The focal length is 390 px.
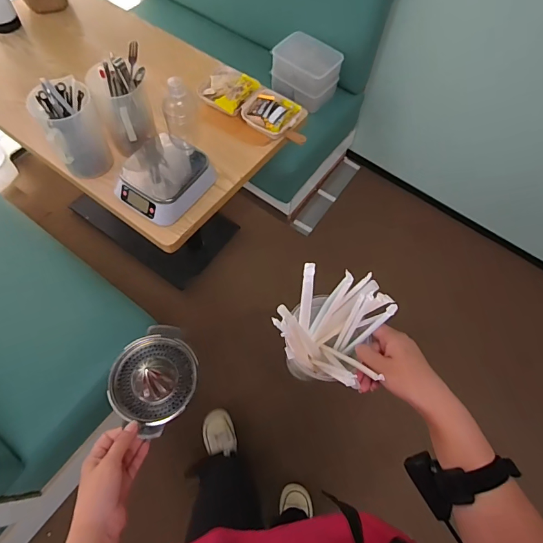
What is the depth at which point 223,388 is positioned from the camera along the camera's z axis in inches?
58.96

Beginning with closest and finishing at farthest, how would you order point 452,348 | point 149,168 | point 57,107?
1. point 57,107
2. point 149,168
3. point 452,348

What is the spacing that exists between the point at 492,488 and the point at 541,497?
6.776 ft

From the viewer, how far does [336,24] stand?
1671 millimetres

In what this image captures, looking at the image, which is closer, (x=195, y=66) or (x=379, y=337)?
(x=379, y=337)

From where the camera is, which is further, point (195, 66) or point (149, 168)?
point (195, 66)

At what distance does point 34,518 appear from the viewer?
3.855 feet

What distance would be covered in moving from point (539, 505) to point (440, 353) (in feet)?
2.778

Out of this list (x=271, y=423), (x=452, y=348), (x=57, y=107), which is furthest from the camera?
(x=452, y=348)

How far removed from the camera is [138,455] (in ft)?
1.866

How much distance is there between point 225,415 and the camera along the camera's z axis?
1.363 m

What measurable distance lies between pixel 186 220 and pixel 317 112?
2.630ft

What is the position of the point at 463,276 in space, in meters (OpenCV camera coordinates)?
(0.972, 0.025, 1.964)

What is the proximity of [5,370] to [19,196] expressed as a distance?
103.8 cm

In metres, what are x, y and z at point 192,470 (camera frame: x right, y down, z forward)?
(-0.273, 0.693, 1.346)

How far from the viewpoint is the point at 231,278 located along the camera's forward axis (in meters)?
1.708

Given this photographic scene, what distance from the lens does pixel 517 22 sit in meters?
1.533

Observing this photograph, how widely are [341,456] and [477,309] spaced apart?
1091 mm

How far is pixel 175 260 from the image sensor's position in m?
1.616

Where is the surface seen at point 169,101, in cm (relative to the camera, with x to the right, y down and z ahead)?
(-24.3, -40.2, 91.8)

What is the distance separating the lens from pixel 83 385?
112.9 cm

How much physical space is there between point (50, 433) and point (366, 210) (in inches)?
57.45

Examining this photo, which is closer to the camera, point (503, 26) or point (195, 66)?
point (195, 66)
